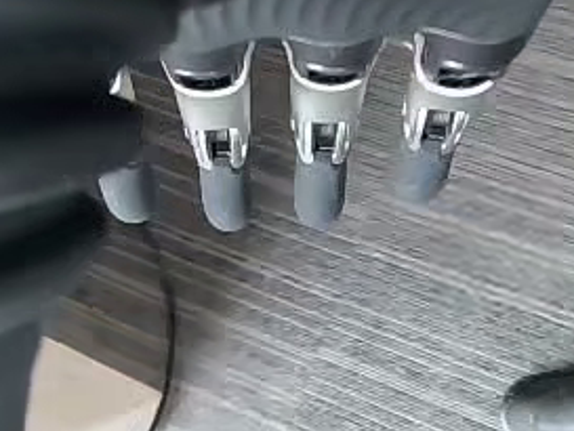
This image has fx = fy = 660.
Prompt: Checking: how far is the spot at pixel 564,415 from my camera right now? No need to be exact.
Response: around 55 centimeters

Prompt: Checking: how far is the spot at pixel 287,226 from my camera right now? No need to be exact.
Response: around 67 centimeters

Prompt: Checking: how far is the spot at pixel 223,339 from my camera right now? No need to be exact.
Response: around 69 centimeters

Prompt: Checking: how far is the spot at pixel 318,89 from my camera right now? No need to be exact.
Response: around 17 centimeters

